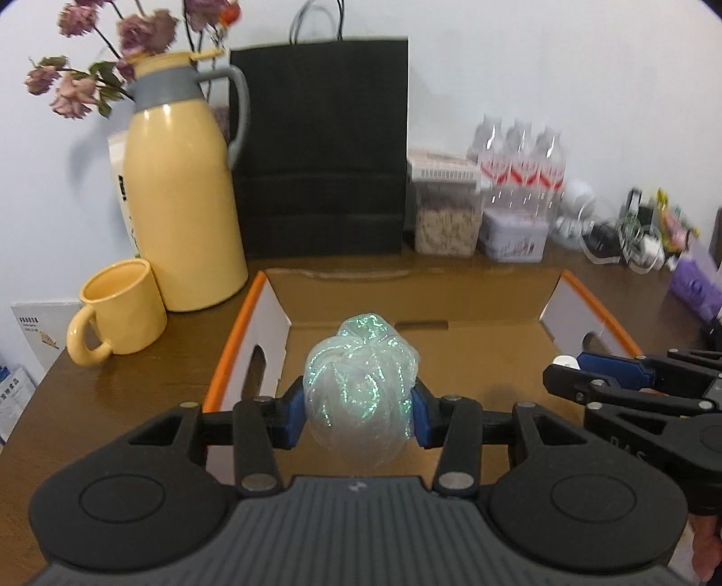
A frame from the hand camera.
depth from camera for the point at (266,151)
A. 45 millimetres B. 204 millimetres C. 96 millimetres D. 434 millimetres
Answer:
D
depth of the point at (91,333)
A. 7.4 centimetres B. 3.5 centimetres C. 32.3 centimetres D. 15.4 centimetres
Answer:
C
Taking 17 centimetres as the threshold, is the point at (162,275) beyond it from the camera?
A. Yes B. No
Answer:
A
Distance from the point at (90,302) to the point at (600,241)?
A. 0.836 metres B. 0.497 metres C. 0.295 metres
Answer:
A
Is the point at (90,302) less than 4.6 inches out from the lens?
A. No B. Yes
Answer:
A
